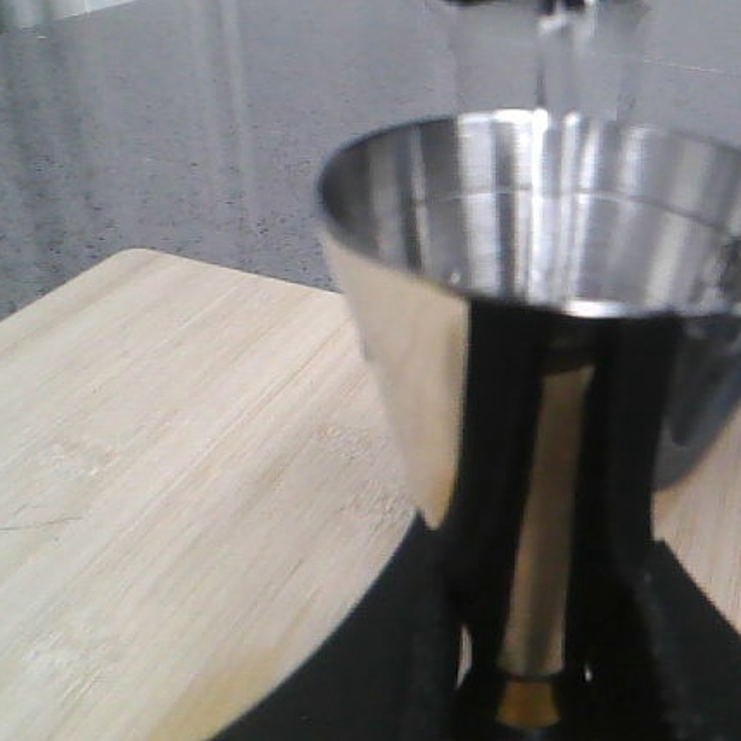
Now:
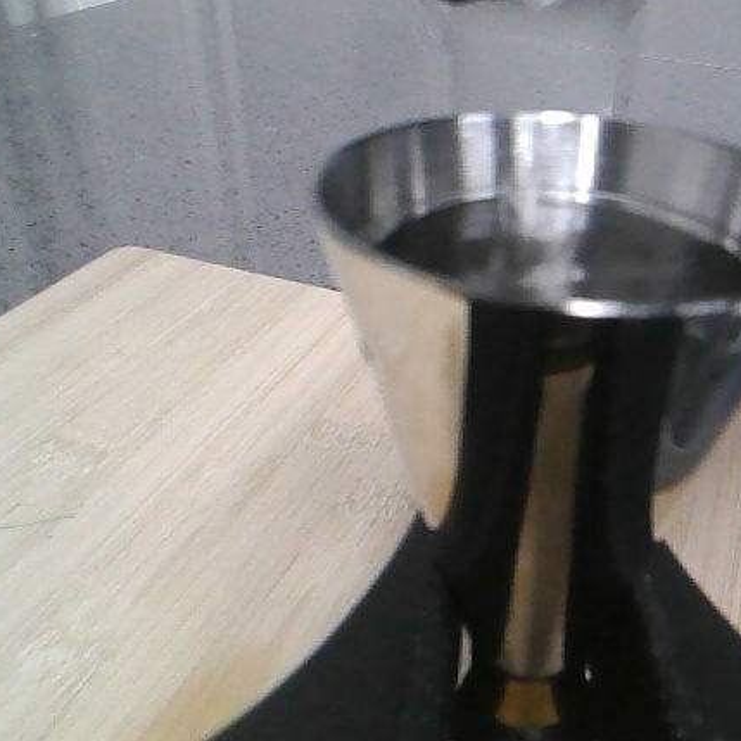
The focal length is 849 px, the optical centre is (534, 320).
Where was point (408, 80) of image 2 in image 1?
[414, 84]
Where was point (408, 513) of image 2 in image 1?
[410, 515]
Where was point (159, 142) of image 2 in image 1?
[166, 144]
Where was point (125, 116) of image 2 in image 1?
[132, 118]
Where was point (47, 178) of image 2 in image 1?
[54, 180]
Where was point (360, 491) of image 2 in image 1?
[365, 494]
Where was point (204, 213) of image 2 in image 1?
[211, 215]
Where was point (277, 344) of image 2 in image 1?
[283, 347]
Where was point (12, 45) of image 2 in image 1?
[20, 47]
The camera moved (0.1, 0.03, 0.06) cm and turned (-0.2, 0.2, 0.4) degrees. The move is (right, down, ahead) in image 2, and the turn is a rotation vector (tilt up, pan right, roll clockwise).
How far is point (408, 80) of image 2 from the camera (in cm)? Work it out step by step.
Same point in image 1: (414, 84)
Lens distortion: small
Corrected for the turn = (414, 84) rotated by (0.2, -0.2, -0.4) degrees = (409, 82)
Disparity in y = 82 - 80 = 2 px, too small to triangulate
Depth: about 58.6 cm
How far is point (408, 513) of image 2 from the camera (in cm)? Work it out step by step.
Same point in image 1: (410, 515)
Lens distortion: small
Corrected for the turn = (410, 515) rotated by (0.2, -0.2, -0.4) degrees = (408, 513)
Disparity in x = 408 - 408 = 0 px, too small to triangulate
Depth: about 21.3 cm
